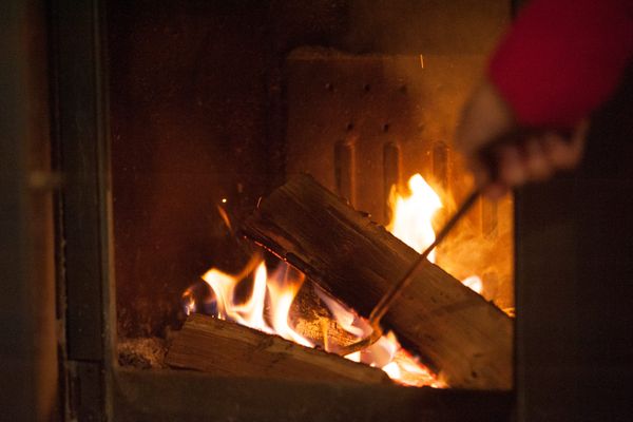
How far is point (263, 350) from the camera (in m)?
2.358
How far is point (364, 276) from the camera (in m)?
2.388
